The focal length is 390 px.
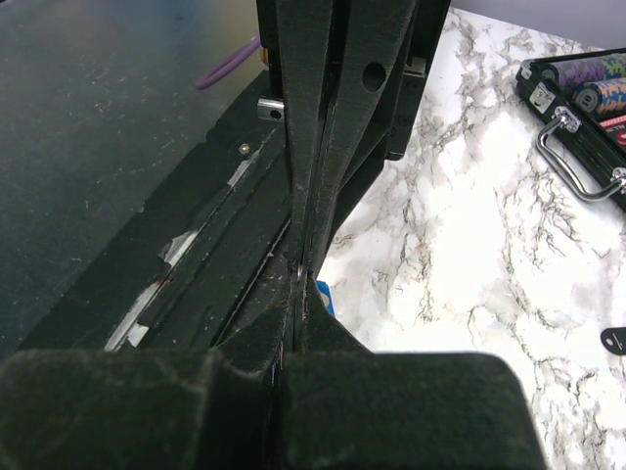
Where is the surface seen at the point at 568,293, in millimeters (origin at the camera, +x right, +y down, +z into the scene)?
(220, 49, 331)

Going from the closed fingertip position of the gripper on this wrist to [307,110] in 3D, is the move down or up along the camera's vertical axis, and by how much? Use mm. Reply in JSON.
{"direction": "up", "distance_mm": 65}

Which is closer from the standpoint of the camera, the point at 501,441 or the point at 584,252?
the point at 501,441

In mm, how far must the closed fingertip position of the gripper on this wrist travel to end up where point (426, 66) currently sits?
109

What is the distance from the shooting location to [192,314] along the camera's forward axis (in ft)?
0.982

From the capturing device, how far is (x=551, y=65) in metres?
0.446

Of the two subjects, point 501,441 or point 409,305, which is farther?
point 409,305

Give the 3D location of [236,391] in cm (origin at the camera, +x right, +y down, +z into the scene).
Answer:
(-0.9, 1.8, 4.4)

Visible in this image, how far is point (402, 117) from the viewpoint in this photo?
0.577 ft

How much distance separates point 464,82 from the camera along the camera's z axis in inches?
19.41

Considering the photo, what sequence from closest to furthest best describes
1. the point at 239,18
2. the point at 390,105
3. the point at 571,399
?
the point at 390,105 < the point at 571,399 < the point at 239,18

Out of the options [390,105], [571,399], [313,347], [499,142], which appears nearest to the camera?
[313,347]

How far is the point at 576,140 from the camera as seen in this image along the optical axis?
0.414 m

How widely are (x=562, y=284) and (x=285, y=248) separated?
0.812 ft

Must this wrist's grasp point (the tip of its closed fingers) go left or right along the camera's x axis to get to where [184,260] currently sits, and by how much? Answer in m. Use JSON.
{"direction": "left", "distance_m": 0.104}

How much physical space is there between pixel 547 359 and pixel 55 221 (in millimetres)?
425

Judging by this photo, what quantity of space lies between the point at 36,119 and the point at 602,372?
0.575 metres

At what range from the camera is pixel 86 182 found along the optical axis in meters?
0.360

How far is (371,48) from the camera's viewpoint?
126 millimetres

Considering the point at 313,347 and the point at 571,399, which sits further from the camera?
the point at 571,399

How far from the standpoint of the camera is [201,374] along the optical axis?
0.118ft

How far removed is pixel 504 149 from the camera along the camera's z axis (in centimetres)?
42.7

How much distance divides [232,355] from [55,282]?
29.4 cm

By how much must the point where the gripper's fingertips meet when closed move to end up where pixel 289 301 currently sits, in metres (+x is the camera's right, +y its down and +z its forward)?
(-0.002, 0.000, -0.029)

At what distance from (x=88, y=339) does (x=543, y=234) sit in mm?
402

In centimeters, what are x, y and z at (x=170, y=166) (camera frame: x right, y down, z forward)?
(-14.3, -6.9, 37.7)

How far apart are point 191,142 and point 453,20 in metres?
0.454
